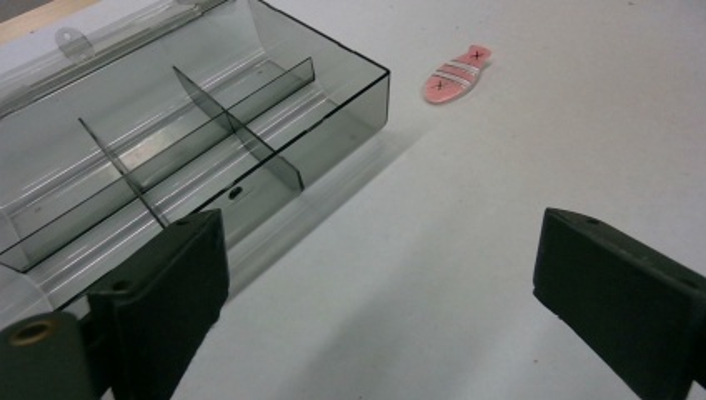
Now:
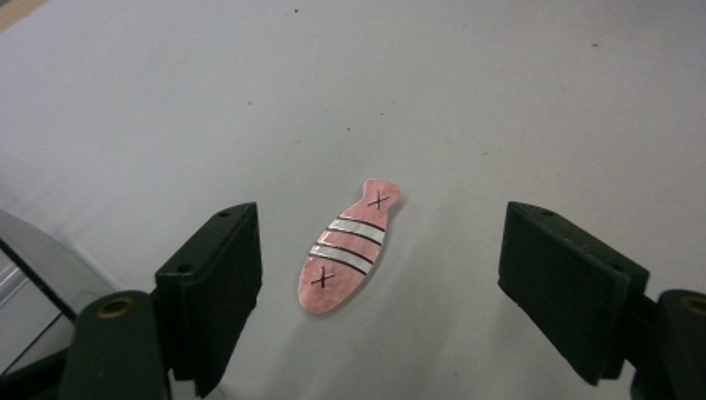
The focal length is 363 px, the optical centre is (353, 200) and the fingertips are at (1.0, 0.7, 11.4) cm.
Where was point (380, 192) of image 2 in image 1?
[478, 51]
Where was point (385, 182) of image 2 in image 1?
[482, 47]
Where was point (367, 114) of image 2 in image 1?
[471, 19]
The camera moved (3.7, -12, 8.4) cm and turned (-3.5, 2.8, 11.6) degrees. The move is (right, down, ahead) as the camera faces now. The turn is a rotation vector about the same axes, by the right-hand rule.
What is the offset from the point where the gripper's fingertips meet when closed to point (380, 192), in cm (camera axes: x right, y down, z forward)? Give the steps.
Match in image 1: (478, 51)
Lens distortion: small
Without the rotation = (478, 51) rotated by (3.5, -2.8, -11.6) degrees = (427, 6)
Parallax in y = 6 - 192 = -186 px
Pixels from centre = 6 - 200 = -194 px
Depth = (focal length * move down - pixels from centre * move ahead) / parallax = (363 * (-12) - (-194) * 8.4) / (-186) = (-4356 - (-1629.6)) / (-186) = -2726.4 / (-186) = 14.7 cm
Right of the camera = (x - centre x) * depth / focal length = (380 - 353) * 14.7 / 363 = 1.1 cm
Down from the camera = (y - centre y) * depth / focal length = (192 - 200) * 14.7 / 363 = -0.3 cm
Offset = (right, down, depth) - fingertips = (1.1, -0.3, 14.7) - (1.0, 0.7, 11.4) = (0.1, -1.0, 3.3) cm
Between the fingers? no
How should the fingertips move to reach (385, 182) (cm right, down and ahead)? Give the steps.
Match in image 1: (482, 47)
Lens distortion: small
Without the rotation = (482, 47) rotated by (3.5, -2.8, -11.6) degrees = (430, 1)
Parallax in y = 1 - 182 = -181 px
Pixels from centre = 1 - 200 = -199 px
Depth = (focal length * move down - pixels from centre * move ahead) / parallax = (363 * (-12) - (-199) * 8.4) / (-181) = (-4356 - (-1671.6)) / (-181) = -2684.4 / (-181) = 14.8 cm
Right of the camera = (x - centre x) * depth / focal length = (385 - 353) * 14.8 / 363 = 1.3 cm
Down from the camera = (y - centre y) * depth / focal length = (182 - 200) * 14.8 / 363 = -0.7 cm
Offset = (right, down, depth) - fingertips = (1.3, -0.7, 14.8) - (1.0, 0.7, 11.4) = (0.3, -1.4, 3.4) cm
Between the fingers? no
